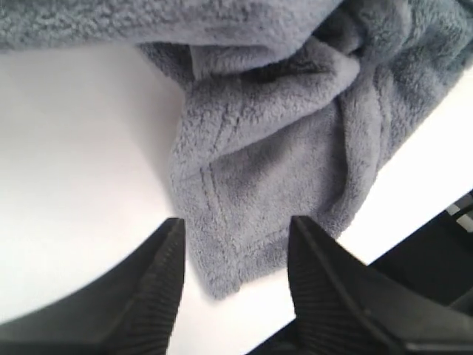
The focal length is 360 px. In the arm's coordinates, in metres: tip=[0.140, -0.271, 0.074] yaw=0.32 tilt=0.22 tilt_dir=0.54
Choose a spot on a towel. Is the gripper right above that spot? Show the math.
Towel: at (273, 163)
Spot straight below the gripper: (207, 176)
Gap right in the picture: about 0.035 m
Gap up in the picture: about 0.005 m
Picture right, in the arm's axes = (cos(yaw), sin(yaw)) = (cos(0.32), sin(0.32)) = (0.949, 0.315)
Picture up, in the arm's axes = (-sin(yaw), cos(yaw)) = (-0.315, 0.949)
Move = gap right * picture right + gap up * picture up = 0.035 * (0.949, 0.315) + 0.005 * (-0.315, 0.949) = (0.032, 0.016) m
New position = tip + move = (0.140, -0.271) + (0.032, 0.016) = (0.172, -0.255) m
Length of the move = sqrt(0.032^2 + 0.016^2) = 0.036 m
Lined up (within 0.02 m)? 0.036 >= 0.02, so no
